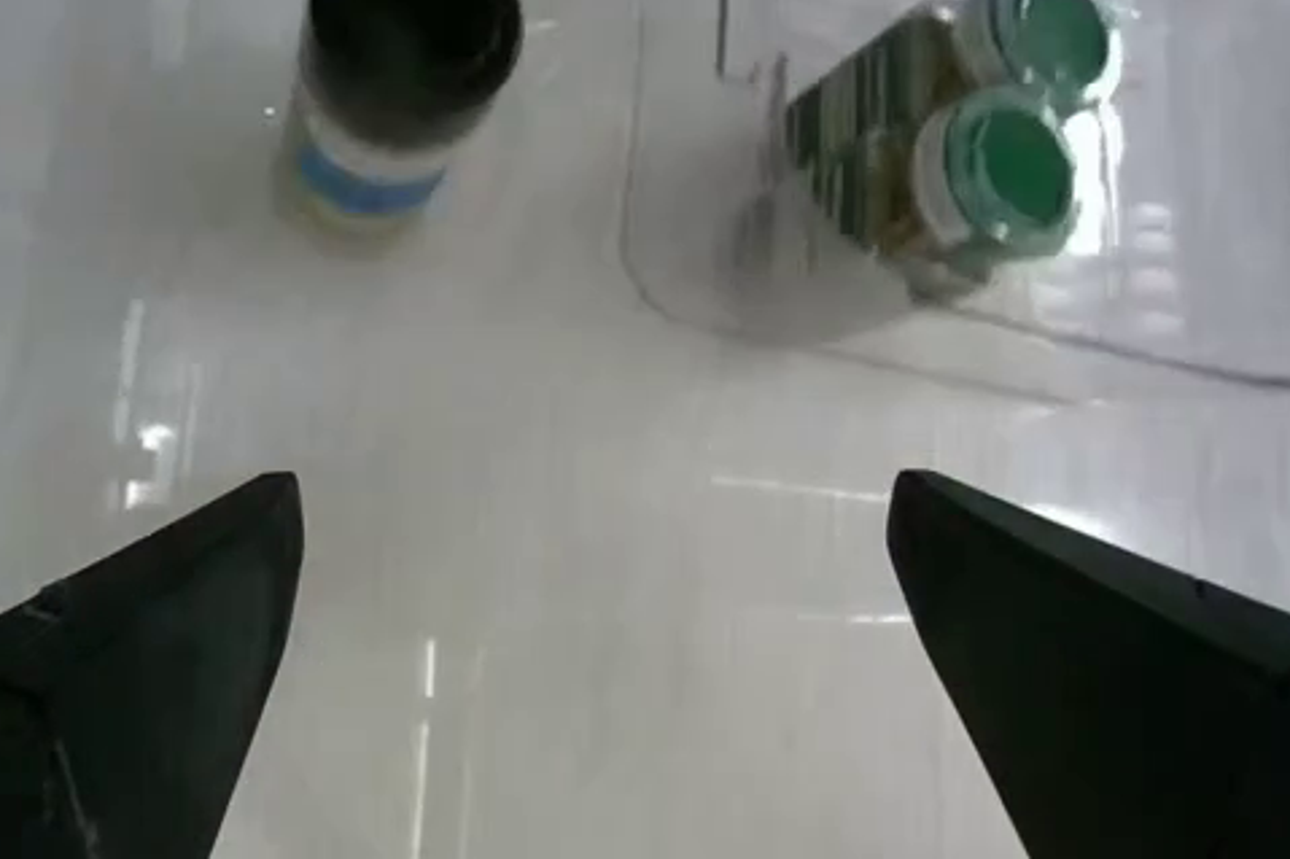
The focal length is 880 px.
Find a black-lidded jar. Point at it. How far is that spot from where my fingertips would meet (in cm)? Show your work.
Where the fingertips would meet: at (619, 521), depth: about 10.9 cm
Black-lidded jar: at (410, 49), depth: about 17.4 cm
Forward = object depth - fingertip depth = 17.4 - 10.9 = 6.5 cm
Right of the fingertips: about -3.5 cm
Down from the fingertips: about -8.2 cm
Straight-line distance = sqrt(forward^2 + right^2 + down^2) = sqrt(6.5^2 + (-3.5)^2 + (-8.2)^2) = 11.0 cm
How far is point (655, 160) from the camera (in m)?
0.313
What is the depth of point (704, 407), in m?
0.304
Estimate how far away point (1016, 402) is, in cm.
35.1
